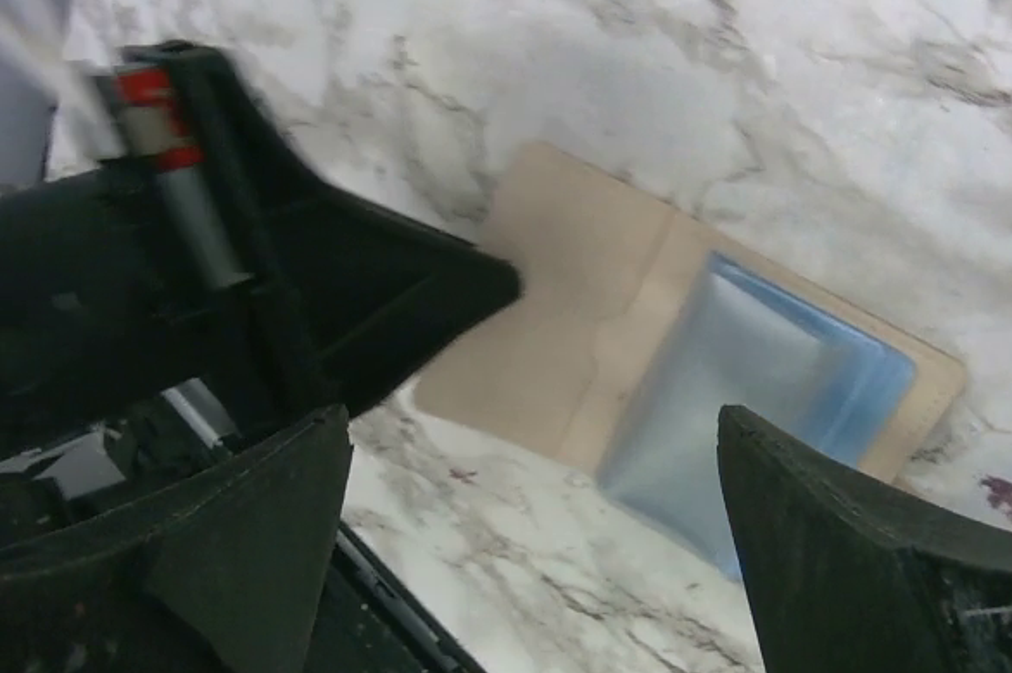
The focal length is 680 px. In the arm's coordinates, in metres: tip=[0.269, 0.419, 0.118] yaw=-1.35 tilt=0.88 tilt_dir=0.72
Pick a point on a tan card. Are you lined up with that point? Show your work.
Tan card: pixel (546, 375)
Spot straight below the gripper: (679, 359)
Gap right in the image ≈ -0.059 m
Gap up in the image ≈ -0.012 m
Image right, in the arm's axes = (cos(yaw), sin(yaw)) = (cos(-1.35), sin(-1.35)) = (0.219, -0.976)
Image up, in the arm's axes = (-sin(yaw), cos(yaw)) = (0.976, 0.219)
Move = gap right × image right + gap up × image up = -0.059 × (0.219, -0.976) + (-0.012) × (0.976, 0.219) = (-0.025, 0.055) m
Goal = tip + move = (0.269, 0.419) + (-0.025, 0.055) = (0.244, 0.474) m
Distance to move = √((-0.025)² + 0.055²) = 0.060 m
Lined up (within 0.02 m)? 0.060 ≥ 0.02, so no
